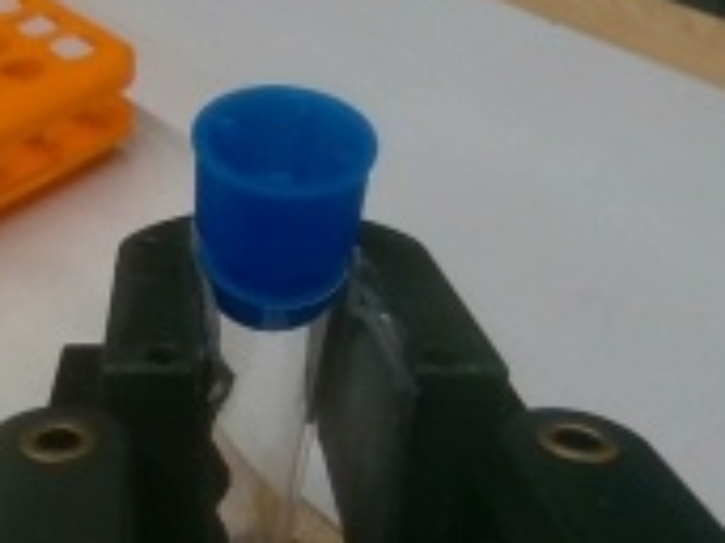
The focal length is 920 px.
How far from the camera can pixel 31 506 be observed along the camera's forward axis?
2.36 inches

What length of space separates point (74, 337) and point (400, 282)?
0.699 feet

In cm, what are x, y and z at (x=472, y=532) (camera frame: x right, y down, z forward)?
(0.9, 2.2, 8.1)

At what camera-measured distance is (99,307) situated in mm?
289

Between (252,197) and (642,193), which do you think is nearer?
(252,197)

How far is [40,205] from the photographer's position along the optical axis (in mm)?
322

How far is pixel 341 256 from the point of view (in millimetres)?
81

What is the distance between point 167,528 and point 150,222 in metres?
0.255

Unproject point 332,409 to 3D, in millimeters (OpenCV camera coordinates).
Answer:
(-3, 14, 92)

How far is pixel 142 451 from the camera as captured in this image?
0.245 ft

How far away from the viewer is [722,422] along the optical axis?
289mm

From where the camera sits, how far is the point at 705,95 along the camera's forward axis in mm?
413

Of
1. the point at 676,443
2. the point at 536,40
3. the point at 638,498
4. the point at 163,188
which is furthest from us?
the point at 536,40

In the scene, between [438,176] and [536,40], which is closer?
[438,176]

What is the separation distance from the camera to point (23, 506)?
0.060 metres

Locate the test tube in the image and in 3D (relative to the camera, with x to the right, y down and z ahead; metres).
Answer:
(273, 358), at (-0.009, 0.008, 0.086)

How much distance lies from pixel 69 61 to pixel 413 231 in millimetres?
134

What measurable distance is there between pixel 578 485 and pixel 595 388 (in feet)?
0.753
